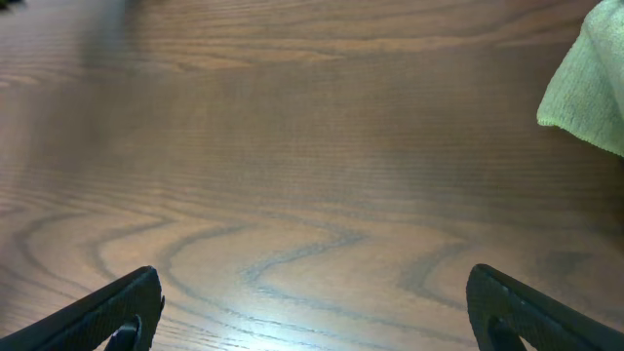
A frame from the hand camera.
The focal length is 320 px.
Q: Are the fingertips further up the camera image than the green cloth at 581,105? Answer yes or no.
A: no
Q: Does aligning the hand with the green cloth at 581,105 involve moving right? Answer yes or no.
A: yes
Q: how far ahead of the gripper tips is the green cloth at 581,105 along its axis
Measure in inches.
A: 6.6 inches
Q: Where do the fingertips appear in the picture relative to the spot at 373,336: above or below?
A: above
